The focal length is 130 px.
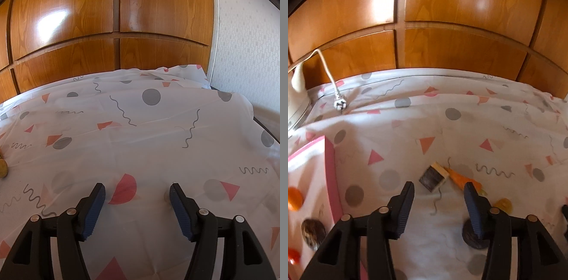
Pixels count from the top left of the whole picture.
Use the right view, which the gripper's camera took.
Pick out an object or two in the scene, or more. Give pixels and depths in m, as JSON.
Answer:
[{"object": "pink tray", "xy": [329, 172], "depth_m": 0.143}, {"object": "kiwi slice", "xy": [504, 205], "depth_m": 0.128}, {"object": "patterned cloth", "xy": [483, 120], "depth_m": 0.241}]

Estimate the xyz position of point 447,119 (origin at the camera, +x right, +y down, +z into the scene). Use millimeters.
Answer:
(35, -36, 234)

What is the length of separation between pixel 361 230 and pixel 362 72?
0.377 meters

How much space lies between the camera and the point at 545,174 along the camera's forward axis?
170 millimetres

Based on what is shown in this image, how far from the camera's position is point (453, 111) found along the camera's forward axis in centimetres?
24.5

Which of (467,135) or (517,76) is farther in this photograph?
(517,76)

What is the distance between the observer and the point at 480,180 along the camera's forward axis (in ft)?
0.559

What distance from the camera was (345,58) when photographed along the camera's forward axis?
0.259 meters

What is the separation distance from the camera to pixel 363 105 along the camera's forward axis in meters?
0.255

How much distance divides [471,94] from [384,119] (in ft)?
0.691

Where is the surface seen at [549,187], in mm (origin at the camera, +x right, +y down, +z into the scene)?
(224, 83, 154)

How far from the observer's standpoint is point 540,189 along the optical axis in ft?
0.506

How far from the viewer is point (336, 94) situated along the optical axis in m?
0.226

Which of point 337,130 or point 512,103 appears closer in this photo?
point 337,130

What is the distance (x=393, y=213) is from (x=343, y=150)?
0.167 metres

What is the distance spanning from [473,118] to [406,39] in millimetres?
253

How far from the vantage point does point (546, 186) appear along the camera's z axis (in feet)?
0.511

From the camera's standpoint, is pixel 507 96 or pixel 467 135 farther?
pixel 507 96
